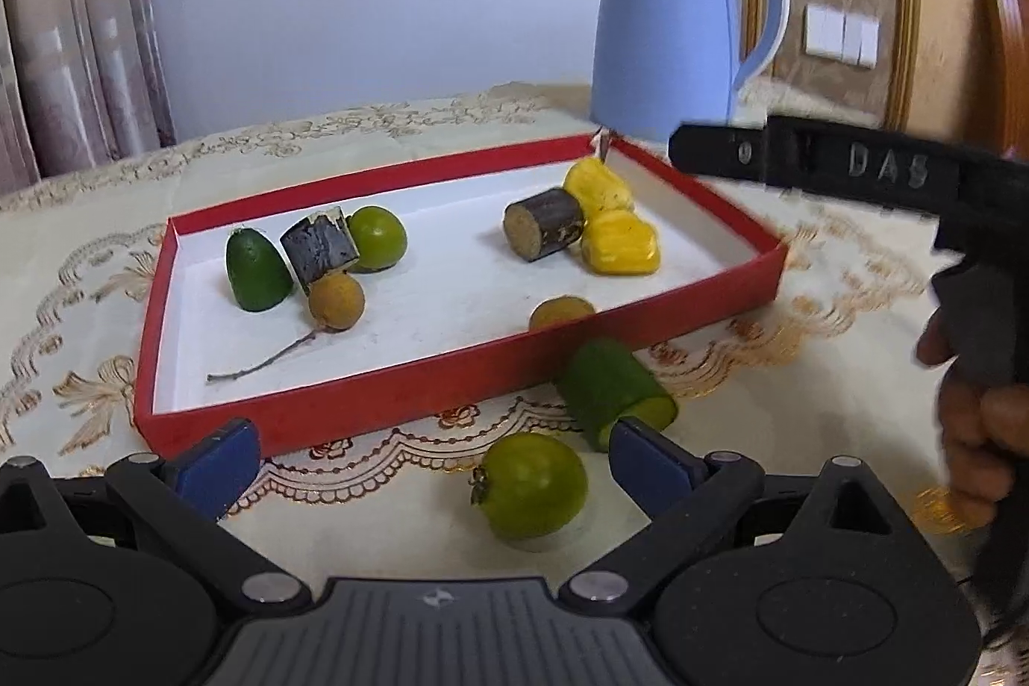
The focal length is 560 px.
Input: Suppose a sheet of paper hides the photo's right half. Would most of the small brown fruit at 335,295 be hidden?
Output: no
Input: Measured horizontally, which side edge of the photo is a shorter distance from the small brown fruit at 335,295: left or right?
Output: left
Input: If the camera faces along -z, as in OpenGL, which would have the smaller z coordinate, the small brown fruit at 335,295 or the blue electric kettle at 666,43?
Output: the blue electric kettle
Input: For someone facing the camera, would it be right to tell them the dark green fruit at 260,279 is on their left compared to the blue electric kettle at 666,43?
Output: no
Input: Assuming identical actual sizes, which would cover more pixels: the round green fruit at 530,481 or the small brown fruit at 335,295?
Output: the round green fruit
